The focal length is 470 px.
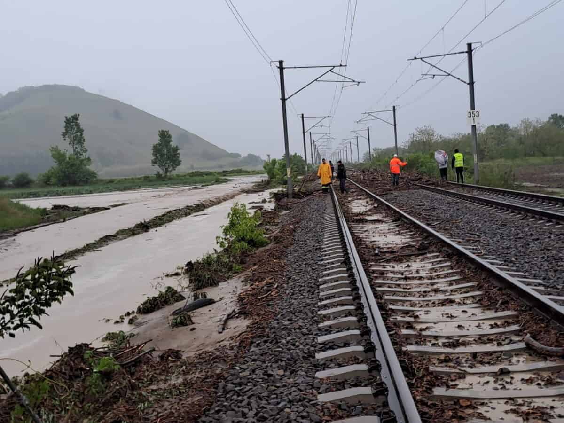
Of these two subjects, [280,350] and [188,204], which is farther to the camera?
[188,204]

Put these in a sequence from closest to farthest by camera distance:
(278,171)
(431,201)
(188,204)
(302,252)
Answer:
1. (302,252)
2. (431,201)
3. (188,204)
4. (278,171)

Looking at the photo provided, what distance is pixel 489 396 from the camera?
330 centimetres

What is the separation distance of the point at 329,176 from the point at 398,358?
843 inches

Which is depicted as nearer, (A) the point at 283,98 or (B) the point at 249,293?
(B) the point at 249,293

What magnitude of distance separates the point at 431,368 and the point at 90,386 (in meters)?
3.13

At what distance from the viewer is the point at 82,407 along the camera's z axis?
414 centimetres

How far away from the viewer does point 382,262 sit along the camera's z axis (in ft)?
26.7

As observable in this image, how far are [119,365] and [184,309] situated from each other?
2775mm

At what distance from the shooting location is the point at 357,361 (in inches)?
159

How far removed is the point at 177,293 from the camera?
28.8 feet

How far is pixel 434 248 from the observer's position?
341 inches

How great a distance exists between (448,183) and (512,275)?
1974 centimetres

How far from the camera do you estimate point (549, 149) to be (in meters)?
49.6

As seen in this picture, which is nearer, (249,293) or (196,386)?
(196,386)

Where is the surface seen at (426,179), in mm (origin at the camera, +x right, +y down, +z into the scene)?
(8994, -1974, 28984)

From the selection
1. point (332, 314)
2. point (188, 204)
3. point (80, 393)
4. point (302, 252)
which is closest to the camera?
point (80, 393)

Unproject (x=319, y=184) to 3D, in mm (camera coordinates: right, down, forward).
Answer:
(3125, -2271, 38469)

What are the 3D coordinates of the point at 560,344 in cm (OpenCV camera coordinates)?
(236, 113, 395)

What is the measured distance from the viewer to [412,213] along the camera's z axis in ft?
46.5

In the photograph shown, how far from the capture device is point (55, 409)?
163 inches

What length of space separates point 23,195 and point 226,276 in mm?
63209

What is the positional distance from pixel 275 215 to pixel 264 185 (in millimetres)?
32399
